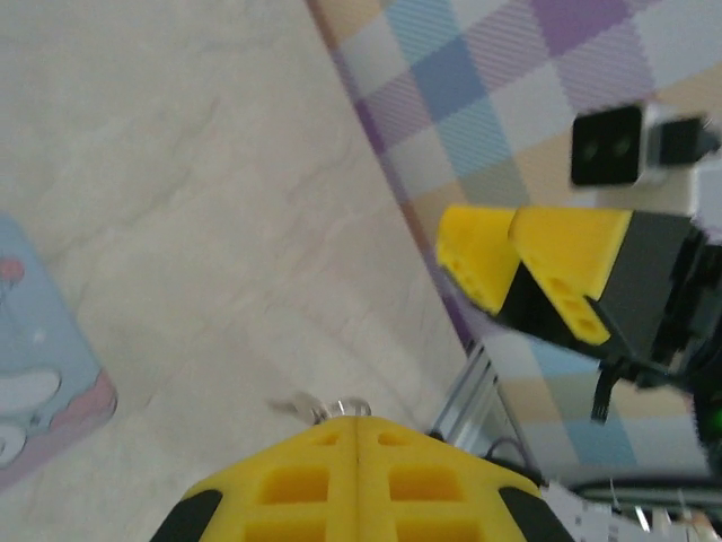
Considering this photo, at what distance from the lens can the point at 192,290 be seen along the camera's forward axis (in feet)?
1.255

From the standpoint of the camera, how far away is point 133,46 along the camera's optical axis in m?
0.399

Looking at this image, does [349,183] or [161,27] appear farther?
[349,183]

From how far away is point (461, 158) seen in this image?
0.654 m

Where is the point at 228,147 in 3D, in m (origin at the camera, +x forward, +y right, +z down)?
(0.452, -0.129, -0.128)

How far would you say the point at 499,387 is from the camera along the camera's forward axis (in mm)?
761

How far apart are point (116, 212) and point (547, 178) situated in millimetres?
525

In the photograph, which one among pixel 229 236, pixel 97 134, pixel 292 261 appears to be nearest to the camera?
pixel 97 134

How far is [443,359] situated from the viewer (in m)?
0.652

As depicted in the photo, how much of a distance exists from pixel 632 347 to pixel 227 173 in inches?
15.06

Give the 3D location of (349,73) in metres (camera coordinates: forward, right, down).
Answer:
(0.696, -0.008, -0.313)

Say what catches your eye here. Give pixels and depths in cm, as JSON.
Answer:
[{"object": "small silvery key", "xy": [322, 404], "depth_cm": 45.7}]

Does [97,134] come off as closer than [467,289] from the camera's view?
No

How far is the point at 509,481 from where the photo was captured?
0.210ft

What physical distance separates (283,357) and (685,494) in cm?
64.4

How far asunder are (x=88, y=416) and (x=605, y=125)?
1.029ft

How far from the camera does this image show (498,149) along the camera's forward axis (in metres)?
0.623

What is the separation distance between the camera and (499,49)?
57.3cm
